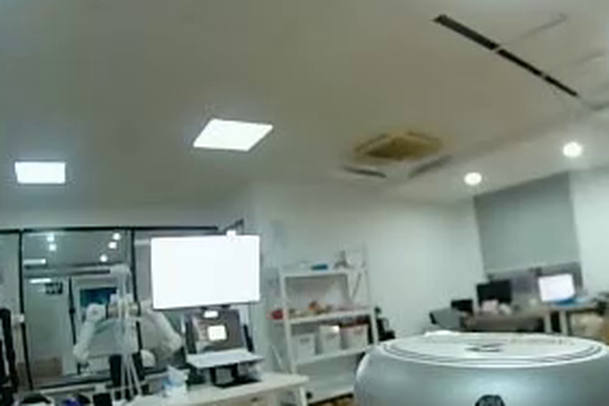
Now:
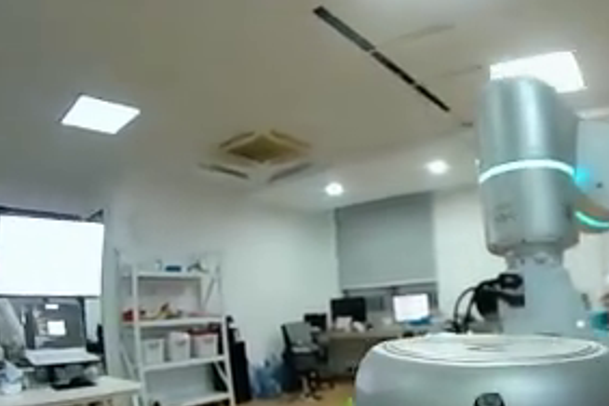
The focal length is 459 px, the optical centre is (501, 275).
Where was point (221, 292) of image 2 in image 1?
[368, 285]
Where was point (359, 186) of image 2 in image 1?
[496, 174]
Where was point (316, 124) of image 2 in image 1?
[449, 120]
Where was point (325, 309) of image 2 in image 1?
[470, 294]
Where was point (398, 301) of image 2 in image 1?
[542, 282]
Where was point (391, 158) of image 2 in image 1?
[526, 146]
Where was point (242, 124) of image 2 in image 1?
[375, 127]
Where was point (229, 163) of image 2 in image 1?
[366, 164]
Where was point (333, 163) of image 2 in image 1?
[468, 154]
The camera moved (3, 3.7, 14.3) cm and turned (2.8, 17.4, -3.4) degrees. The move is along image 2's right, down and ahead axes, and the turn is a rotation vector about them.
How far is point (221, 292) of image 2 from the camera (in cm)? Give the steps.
In image 1: (368, 285)
Lens distortion: too large to triangulate
Depth by eye: about 439.5 cm
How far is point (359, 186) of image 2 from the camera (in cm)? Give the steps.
In image 1: (496, 174)
Lens distortion: too large to triangulate
Depth by eye: about 518.1 cm
